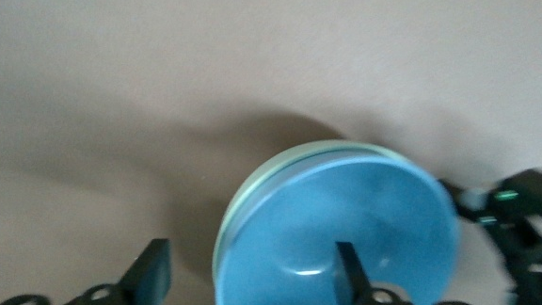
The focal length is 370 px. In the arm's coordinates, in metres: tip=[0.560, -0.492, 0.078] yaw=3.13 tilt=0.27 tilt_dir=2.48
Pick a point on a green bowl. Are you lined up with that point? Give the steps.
Green bowl: pixel (245, 191)
Going straight down, the gripper lands at: (232, 197)
Gap right in the image ≈ 0.001 m
Gap up in the image ≈ 0.030 m
Image right, in the arm's axes = (cos(yaw), sin(yaw)) = (cos(3.13), sin(3.13)) = (-1.000, 0.012)
Image up, in the arm's axes = (-sin(yaw), cos(yaw)) = (-0.012, -1.000)
Move = gap right × image right + gap up × image up = 0.001 × (-1.000, 0.012) + 0.030 × (-0.012, -1.000) = (-0.001, -0.030) m
Target = tip + move = (0.560, -0.492) + (-0.001, -0.030) = (0.559, -0.522) m
Length of the move = √((-0.001)² + (-0.030)²) = 0.030 m
Lined up (within 0.02 m)? 0.030 ≥ 0.02, so no
